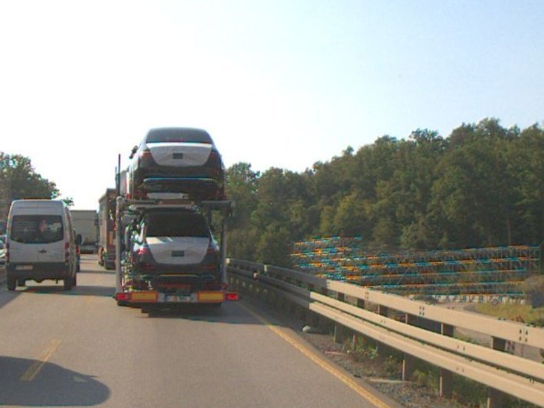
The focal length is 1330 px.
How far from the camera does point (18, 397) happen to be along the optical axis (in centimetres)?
1299

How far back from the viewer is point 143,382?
14.6 m

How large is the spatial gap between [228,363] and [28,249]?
22499mm

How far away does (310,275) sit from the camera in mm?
26337

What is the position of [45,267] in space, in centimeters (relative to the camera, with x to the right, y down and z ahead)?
(-666, 177, 3883)

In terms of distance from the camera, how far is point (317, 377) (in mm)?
15582

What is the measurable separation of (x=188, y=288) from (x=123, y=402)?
50.1ft

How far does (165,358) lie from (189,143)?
9.64 meters

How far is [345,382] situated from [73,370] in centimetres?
332

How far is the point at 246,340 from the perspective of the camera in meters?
20.8

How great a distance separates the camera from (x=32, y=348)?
19279mm

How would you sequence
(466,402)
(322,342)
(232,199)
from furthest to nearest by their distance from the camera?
(232,199)
(322,342)
(466,402)

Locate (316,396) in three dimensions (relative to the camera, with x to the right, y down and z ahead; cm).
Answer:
(46, 189, 1375)

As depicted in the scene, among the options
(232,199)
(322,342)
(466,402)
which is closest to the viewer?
(466,402)

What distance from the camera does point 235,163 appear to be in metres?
26.9

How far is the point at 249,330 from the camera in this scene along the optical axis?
23353mm

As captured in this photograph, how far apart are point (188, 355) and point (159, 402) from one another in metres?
5.26

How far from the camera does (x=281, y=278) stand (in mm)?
32509

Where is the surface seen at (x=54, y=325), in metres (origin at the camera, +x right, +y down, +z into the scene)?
(-3.90, 2.09, 23.70)

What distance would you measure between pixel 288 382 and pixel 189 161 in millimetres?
12180

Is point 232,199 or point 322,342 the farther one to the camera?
point 232,199
